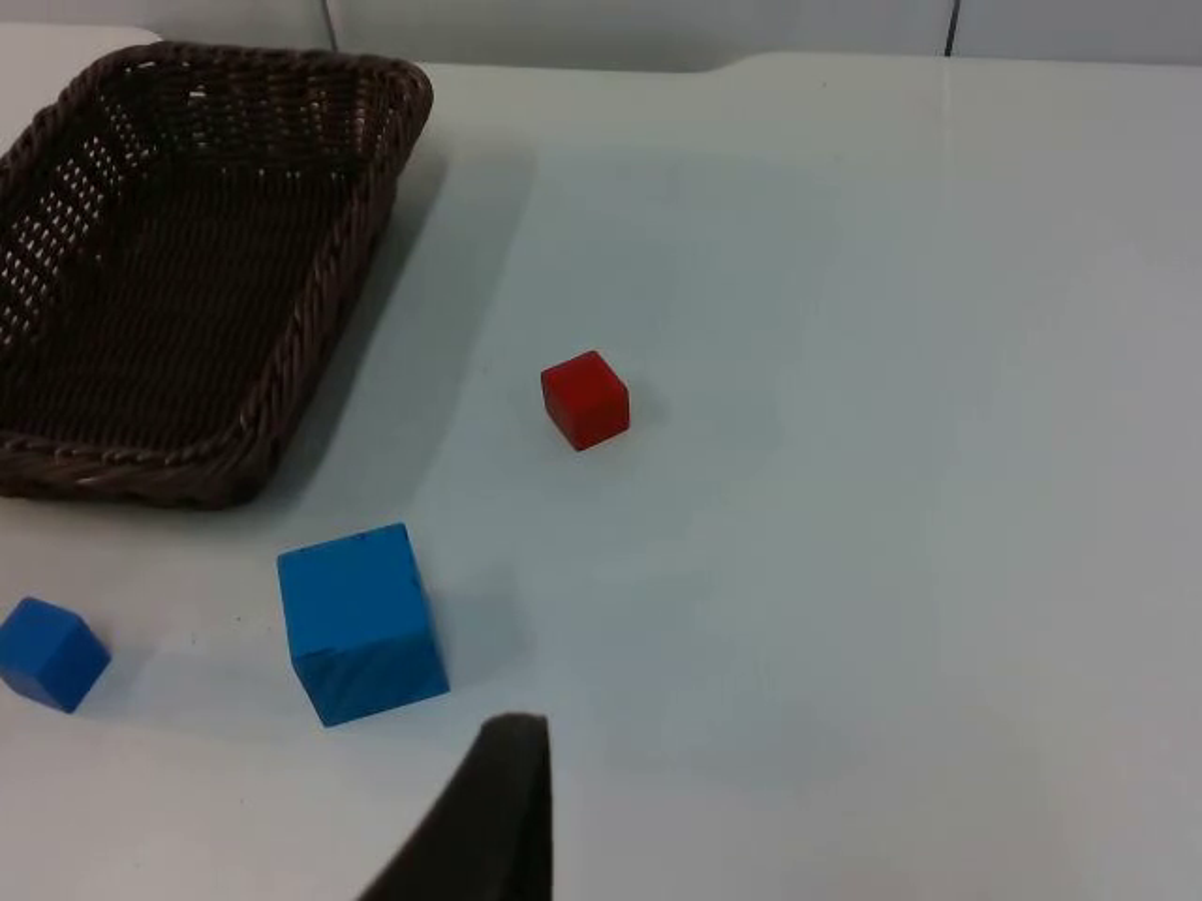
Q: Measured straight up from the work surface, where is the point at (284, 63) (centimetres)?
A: 6.9 cm
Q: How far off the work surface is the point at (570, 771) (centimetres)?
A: 0.0 cm
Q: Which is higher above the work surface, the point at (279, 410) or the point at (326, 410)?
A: the point at (279, 410)
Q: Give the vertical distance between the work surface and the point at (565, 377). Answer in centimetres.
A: 2.8 cm
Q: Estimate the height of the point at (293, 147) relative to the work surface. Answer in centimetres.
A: 2.4 cm
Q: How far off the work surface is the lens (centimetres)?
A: 38.6 cm
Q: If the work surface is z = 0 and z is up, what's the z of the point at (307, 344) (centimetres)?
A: 4.7 cm
